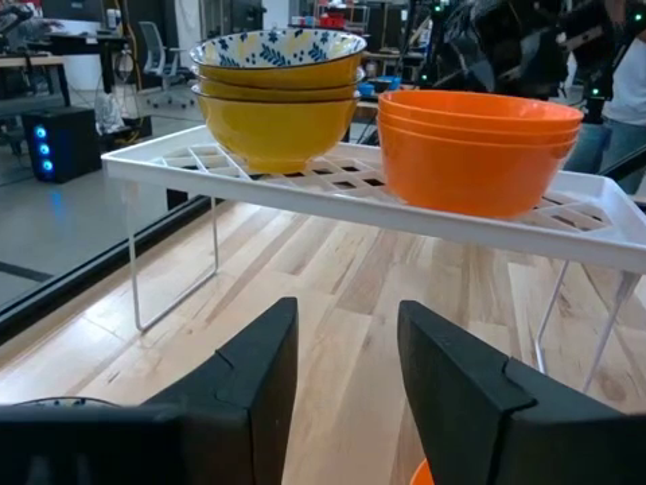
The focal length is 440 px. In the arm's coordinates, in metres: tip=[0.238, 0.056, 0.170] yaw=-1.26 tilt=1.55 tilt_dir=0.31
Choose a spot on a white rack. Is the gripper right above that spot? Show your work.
White rack: pixel (623, 244)
Where the gripper would land: below the image
Error right in the image ≈ 0.140 m
Error up in the image ≈ 0.103 m
Image right, in the arm's axes = (cos(yaw), sin(yaw)) = (cos(-1.26), sin(-1.26)) = (0.306, -0.952)
Image up, in the arm's axes = (-sin(yaw), cos(yaw)) = (0.952, 0.306)
Move = error right · image right + error up · image up = 0.140 · (0.306, -0.952) + 0.103 · (0.952, 0.306) = (0.141, -0.102) m
Goal = tip + move = (0.238, 0.056) + (0.141, -0.102) = (0.379, -0.046) m
Length of the move = √(0.141² + (-0.102)²) = 0.174 m
Lined up (within 0.02 m)? 0.174 ≥ 0.02, so no
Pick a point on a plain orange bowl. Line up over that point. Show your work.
Plain orange bowl: pixel (477, 179)
Where the gripper would land: below the image
Error right in the image ≈ 0.075 m
Error up in the image ≈ 0.138 m
Image right, in the arm's axes = (cos(yaw), sin(yaw)) = (cos(-1.26), sin(-1.26)) = (0.306, -0.952)
Image up, in the arm's axes = (-sin(yaw), cos(yaw)) = (0.952, 0.306)
Move = error right · image right + error up · image up = 0.075 · (0.306, -0.952) + 0.138 · (0.952, 0.306) = (0.154, -0.029) m
Goal = tip + move = (0.238, 0.056) + (0.154, -0.029) = (0.392, 0.027) m
Length of the move = √(0.154² + (-0.029)²) = 0.157 m
Lined up before moving (within 0.02 m)? 0.157 ≥ 0.02, so no
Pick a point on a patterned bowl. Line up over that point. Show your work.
Patterned bowl: pixel (311, 65)
Where the gripper would land: below the image
Error right in the image ≈ -0.018 m
Error up in the image ≈ 0.189 m
Image right, in the arm's axes = (cos(yaw), sin(yaw)) = (cos(-1.26), sin(-1.26)) = (0.306, -0.952)
Image up, in the arm's axes = (-sin(yaw), cos(yaw)) = (0.952, 0.306)
Move = error right · image right + error up · image up = -0.018 · (0.306, -0.952) + 0.189 · (0.952, 0.306) = (0.174, 0.075) m
Goal = tip + move = (0.238, 0.056) + (0.174, 0.075) = (0.412, 0.131) m
Length of the move = √(0.174² + 0.075²) = 0.189 m
Lined up before moving (within 0.02 m)? 0.189 ≥ 0.02, so no
